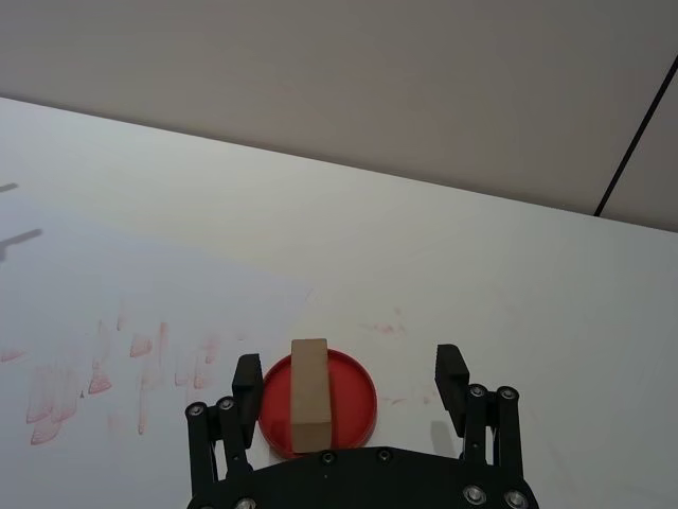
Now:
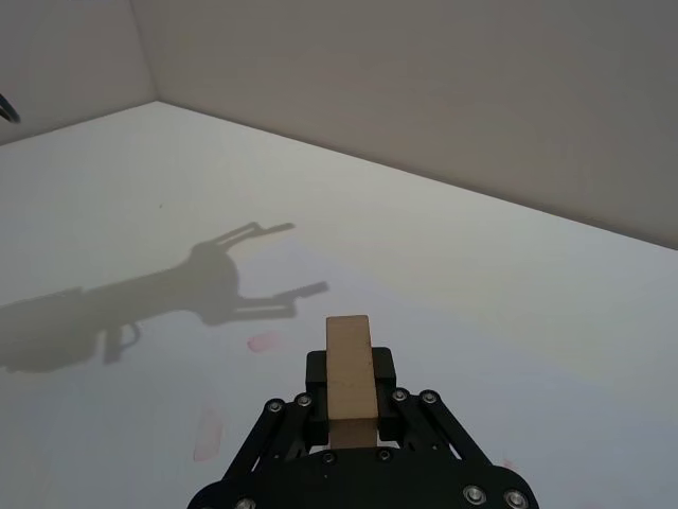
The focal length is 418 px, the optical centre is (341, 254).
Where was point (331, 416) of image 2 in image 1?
moved
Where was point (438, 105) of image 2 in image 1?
[148, 53]
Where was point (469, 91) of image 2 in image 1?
[168, 38]
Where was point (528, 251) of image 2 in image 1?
[228, 168]
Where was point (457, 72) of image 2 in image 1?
[153, 21]
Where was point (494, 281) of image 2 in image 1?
[194, 195]
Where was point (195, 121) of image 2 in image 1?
out of view
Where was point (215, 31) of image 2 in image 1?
out of view
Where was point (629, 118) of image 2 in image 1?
[281, 52]
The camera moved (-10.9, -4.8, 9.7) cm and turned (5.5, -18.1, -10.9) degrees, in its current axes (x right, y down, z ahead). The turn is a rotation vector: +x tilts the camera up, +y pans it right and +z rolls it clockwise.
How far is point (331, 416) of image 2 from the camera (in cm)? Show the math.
Same point in image 1: it moved, so can't triangulate
Depth by eye ≈ 13.9 cm
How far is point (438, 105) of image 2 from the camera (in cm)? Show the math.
Same point in image 1: (148, 53)
Lens distortion: small
Corrected for the turn = (148, 53) rotated by (-5.5, 18.1, 10.9) degrees = (328, 96)
Shift in x = 328 − 438 = -110 px
Pixels from centre = 328 − 341 = -13 px
Depth = (focal length × move right − pixels from centre × move ahead) / shift = (418 × (-10.9) − (-13) × 9.7) / (-110) = (-4556.2 − (-126.1)) / (-110) = -4430.1 / (-110) = 40.3 cm
